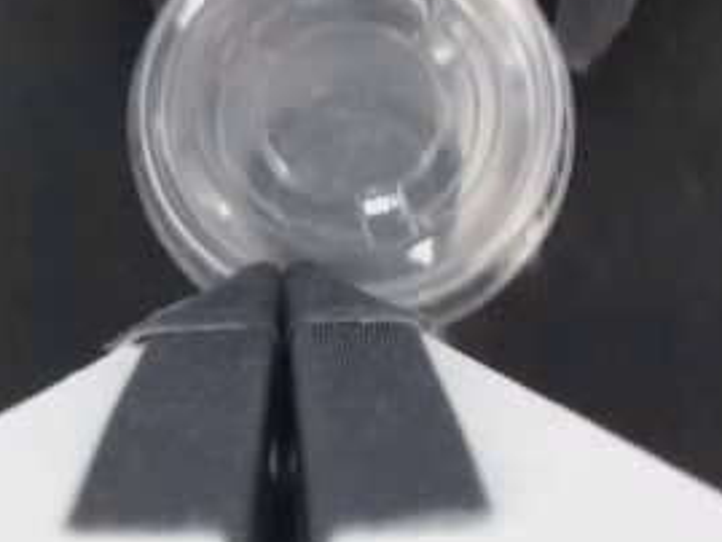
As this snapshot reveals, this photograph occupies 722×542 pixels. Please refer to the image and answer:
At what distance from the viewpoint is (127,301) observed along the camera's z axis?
20.2 centimetres

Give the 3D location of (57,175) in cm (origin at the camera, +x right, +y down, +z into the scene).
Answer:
(-3.6, -1.1, 20.5)

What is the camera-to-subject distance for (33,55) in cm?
20.7

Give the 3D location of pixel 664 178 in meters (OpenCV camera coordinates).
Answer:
(0.036, -0.011, 0.203)

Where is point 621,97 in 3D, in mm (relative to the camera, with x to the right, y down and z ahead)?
(31, -21, 205)

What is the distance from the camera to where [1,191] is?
0.204 m

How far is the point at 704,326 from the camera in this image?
200 millimetres

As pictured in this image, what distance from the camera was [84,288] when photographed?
0.202 metres

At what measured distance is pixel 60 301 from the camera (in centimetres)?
20.2

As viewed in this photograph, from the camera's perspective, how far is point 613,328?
200mm

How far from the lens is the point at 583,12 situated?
17.5 centimetres

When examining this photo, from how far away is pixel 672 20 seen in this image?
20.7 cm
